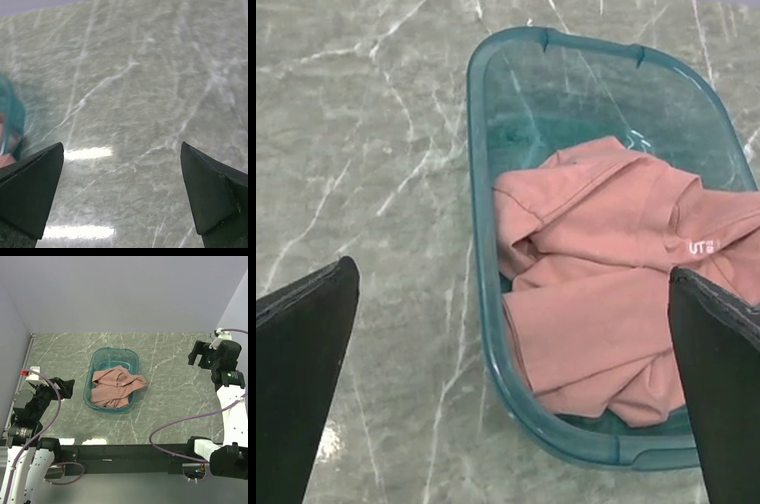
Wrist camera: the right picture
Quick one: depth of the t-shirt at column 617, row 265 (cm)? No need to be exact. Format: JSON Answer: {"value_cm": 41}
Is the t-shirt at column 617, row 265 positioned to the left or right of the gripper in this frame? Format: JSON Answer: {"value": "right"}
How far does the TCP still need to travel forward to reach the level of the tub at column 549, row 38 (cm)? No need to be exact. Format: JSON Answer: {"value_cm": 35}
